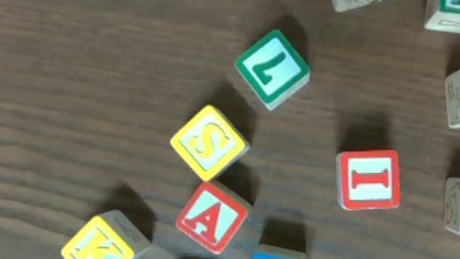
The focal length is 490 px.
[request] To place the yellow cube seen at <209, 144> at the red-bordered cube seen at <212, 218>, would a person move it down or up in the picture?
[reply] Down
[request] Is the 10 millimetres finger gap wide enough to fit the red-bordered cube seen at <212, 218>?
[reply] No
[request] Is the yellow cube seen at <209, 144> too wide to fit in a gripper that opens to 50 millimetres?
[reply] No
